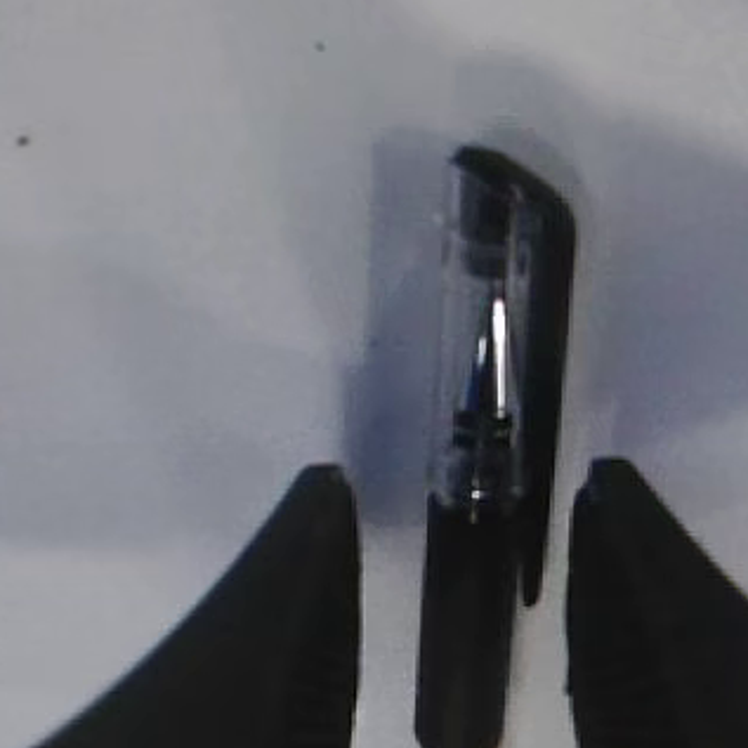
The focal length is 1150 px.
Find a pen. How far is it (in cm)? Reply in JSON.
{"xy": [510, 232], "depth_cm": 11.1}
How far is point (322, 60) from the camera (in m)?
0.114
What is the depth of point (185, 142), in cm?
11.7
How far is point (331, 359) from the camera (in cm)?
12.3
